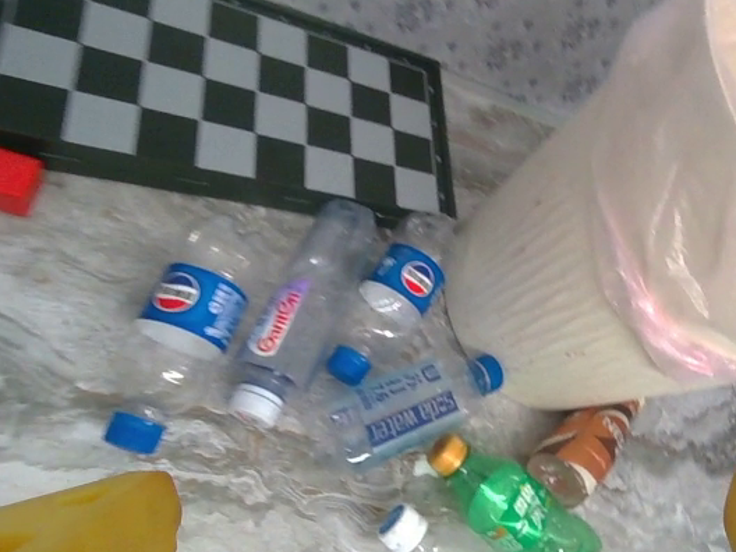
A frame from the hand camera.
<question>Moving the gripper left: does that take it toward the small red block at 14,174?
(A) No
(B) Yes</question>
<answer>B</answer>
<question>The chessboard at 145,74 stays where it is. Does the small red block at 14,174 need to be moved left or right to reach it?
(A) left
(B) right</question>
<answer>B</answer>
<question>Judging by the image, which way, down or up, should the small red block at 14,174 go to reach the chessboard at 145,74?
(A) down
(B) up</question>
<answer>B</answer>
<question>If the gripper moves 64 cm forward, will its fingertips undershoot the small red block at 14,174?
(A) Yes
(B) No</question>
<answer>B</answer>
